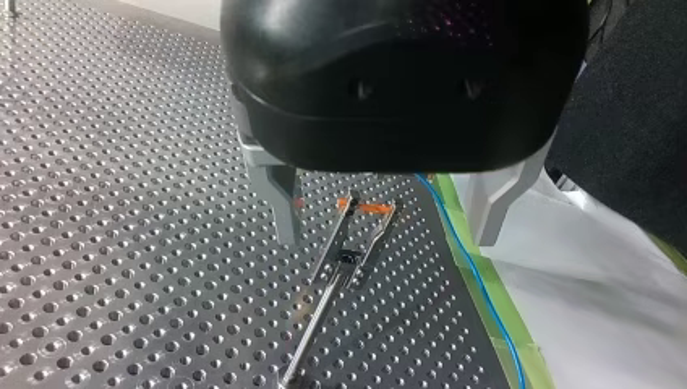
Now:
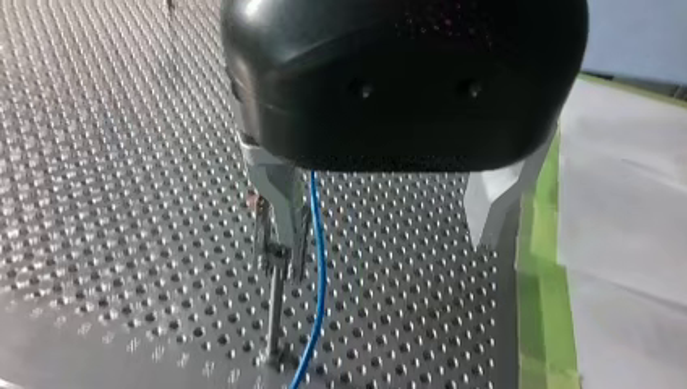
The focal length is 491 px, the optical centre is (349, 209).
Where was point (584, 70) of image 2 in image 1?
hidden
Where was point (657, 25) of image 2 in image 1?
hidden
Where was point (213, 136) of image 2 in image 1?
[126, 158]
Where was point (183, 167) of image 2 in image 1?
[105, 194]
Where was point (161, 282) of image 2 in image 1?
[130, 328]
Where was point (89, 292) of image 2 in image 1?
[42, 354]
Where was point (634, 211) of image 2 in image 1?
[511, 209]
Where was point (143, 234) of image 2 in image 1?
[84, 275]
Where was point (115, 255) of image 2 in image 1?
[58, 304]
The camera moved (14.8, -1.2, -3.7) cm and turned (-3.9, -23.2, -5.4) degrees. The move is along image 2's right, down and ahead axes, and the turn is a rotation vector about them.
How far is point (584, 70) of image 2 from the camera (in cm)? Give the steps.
In image 1: hidden, so can't triangulate
Depth ≈ 82.8 cm
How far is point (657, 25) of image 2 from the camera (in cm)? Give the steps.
In image 1: hidden, so can't triangulate
Depth ≈ 84.3 cm
